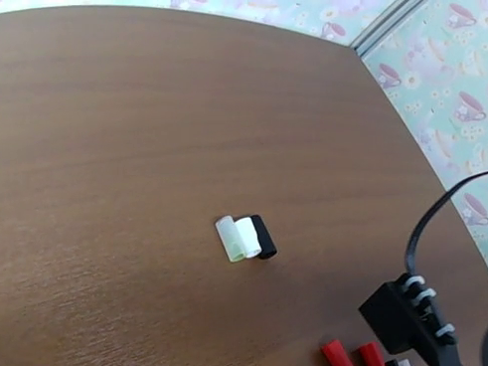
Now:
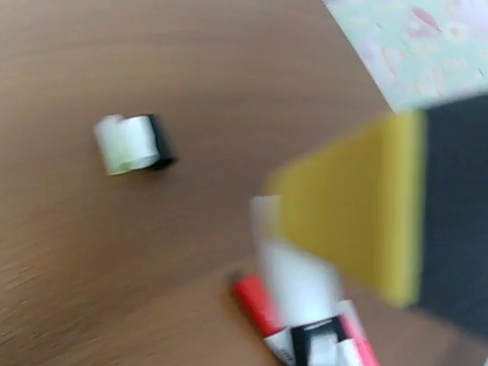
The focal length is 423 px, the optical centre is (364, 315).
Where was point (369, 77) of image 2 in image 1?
[426, 162]
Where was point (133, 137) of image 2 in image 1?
[245, 235]
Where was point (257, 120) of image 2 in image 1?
[335, 214]
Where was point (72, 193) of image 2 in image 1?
[201, 274]
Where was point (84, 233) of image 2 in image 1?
[214, 304]
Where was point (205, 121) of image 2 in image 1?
[295, 217]
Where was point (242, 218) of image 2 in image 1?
[327, 296]
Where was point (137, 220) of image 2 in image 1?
[251, 296]
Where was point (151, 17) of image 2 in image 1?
[242, 122]
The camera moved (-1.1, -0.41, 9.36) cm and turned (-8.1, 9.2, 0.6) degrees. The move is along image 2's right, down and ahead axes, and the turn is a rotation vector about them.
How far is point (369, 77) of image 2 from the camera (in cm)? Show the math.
In image 1: (426, 162)
Lens distortion: too large to triangulate
Estimated depth ≈ 52.4 cm
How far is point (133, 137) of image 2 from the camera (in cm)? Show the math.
In image 1: (245, 235)
Lens distortion: too large to triangulate
Estimated depth ≈ 20.0 cm
